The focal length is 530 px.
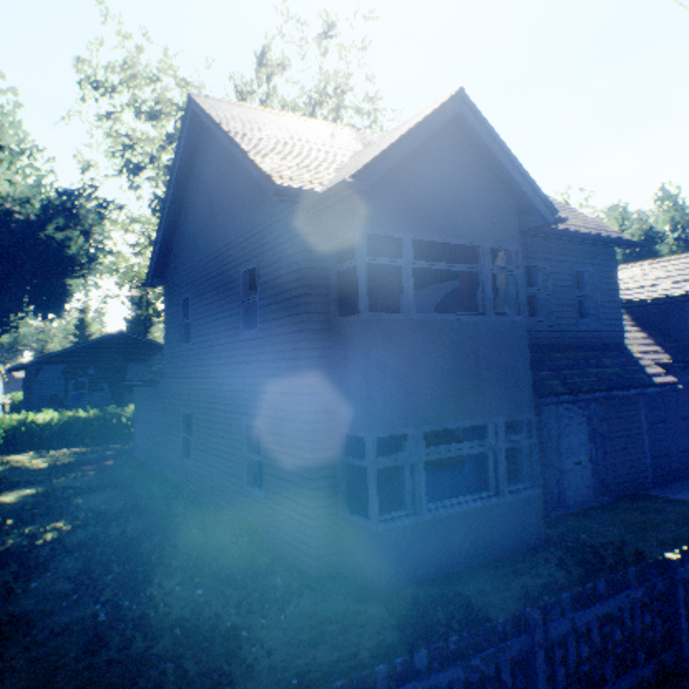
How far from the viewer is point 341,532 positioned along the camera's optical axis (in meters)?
9.90

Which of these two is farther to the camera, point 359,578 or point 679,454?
point 679,454

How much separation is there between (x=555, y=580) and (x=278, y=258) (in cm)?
761

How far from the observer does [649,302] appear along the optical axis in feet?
58.8

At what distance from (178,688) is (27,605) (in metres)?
4.00

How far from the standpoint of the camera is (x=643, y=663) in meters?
6.31

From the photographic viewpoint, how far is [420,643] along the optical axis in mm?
7417

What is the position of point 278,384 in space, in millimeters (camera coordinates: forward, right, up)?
(10799, -1360, -769)

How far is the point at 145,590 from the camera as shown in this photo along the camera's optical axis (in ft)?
30.3

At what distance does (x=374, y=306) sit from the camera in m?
9.78

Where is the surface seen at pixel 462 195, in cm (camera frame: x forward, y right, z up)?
(1061, 236, 304)

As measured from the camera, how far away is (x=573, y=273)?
14.2 metres

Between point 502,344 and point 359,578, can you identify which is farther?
point 502,344

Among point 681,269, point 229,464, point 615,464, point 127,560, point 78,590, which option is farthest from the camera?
point 681,269

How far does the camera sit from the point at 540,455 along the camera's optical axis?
1308 cm

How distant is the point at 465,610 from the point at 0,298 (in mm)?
38664

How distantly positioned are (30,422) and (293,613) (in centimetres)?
2484

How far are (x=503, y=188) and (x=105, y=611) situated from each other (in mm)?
10742

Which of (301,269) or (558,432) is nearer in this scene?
(301,269)

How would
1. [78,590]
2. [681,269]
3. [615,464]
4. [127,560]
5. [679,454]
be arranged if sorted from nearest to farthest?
[78,590]
[127,560]
[615,464]
[679,454]
[681,269]

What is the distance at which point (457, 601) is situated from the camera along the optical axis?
852cm

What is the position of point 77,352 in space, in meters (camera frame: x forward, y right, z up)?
(33.67, -17.31, -0.45)

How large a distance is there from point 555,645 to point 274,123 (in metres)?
12.9
